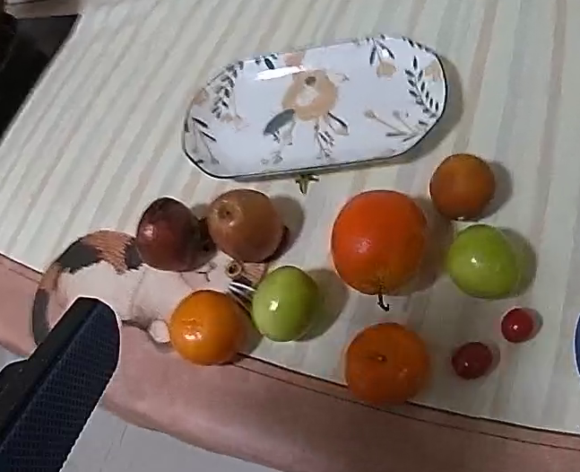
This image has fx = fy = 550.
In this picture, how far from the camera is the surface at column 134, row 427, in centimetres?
Maybe 130.4cm.

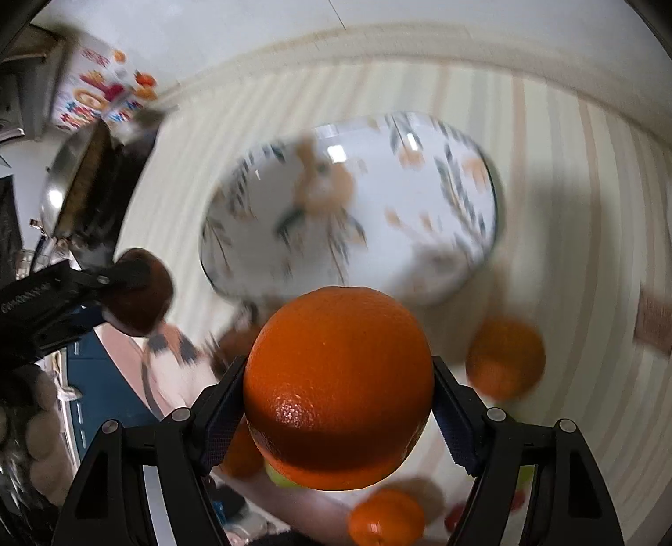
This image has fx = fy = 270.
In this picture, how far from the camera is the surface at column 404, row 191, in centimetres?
Maybe 20.0cm.

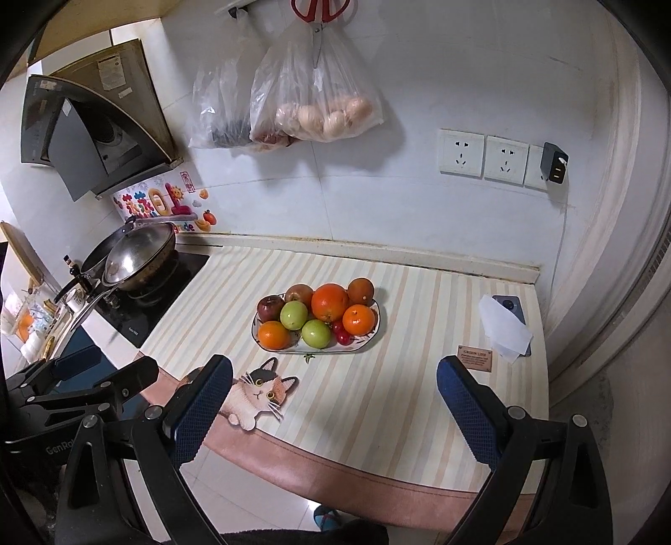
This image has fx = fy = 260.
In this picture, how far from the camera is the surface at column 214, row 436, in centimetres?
Maybe 39.7cm.

